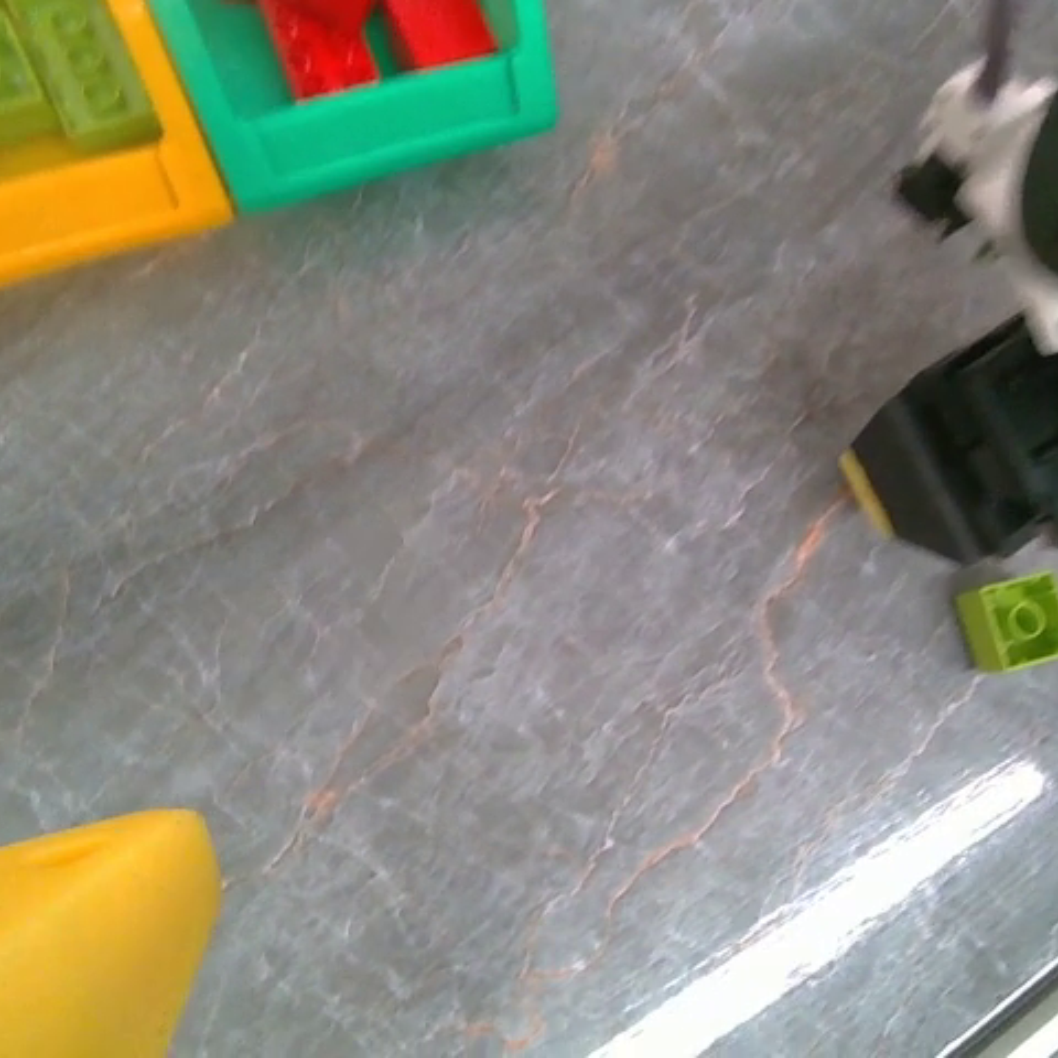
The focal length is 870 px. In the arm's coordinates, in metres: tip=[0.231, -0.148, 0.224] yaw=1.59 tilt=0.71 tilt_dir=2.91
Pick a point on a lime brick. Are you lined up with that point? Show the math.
Lime brick: pixel (82, 60)
Spot straight below the gripper: (522, 774)
Gap right in the picture ≈ -0.169 m
Gap up in the picture ≈ 0.256 m
Picture right, in the arm's axes = (cos(yaw), sin(yaw)) = (cos(1.59), sin(1.59)) = (-0.019, 1.000)
Picture up, in the arm's axes = (-sin(yaw), cos(yaw)) = (-1.000, -0.019)
Move = gap right × picture right + gap up × picture up = -0.169 × (-0.019, 1.000) + 0.256 × (-1.000, -0.019) = (-0.253, -0.174) m
New position = tip + move = (0.231, -0.148) + (-0.253, -0.174) = (-0.022, -0.322) m
Distance to move = √((-0.253)² + (-0.174)²) = 0.307 m
Lined up (within 0.02 m)? 0.307 ≥ 0.02, so no
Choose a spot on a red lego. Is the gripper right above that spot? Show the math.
Red lego: pixel (435, 38)
Spot straight below the gripper: (522, 774)
Gap right in the picture ≈ -0.041 m
Gap up in the picture ≈ 0.264 m
Picture right, in the arm's axes = (cos(yaw), sin(yaw)) = (cos(1.59), sin(1.59)) = (-0.019, 1.000)
Picture up, in the arm's axes = (-sin(yaw), cos(yaw)) = (-1.000, -0.019)
Move = gap right × picture right + gap up × picture up = -0.041 × (-0.019, 1.000) + 0.264 × (-1.000, -0.019) = (-0.263, -0.046) m
New position = tip + move = (0.231, -0.148) + (-0.263, -0.046) = (-0.032, -0.194) m
Distance to move = √((-0.263)² + (-0.046)²) = 0.267 m
Lined up (within 0.02 m)? 0.267 ≥ 0.02, so no
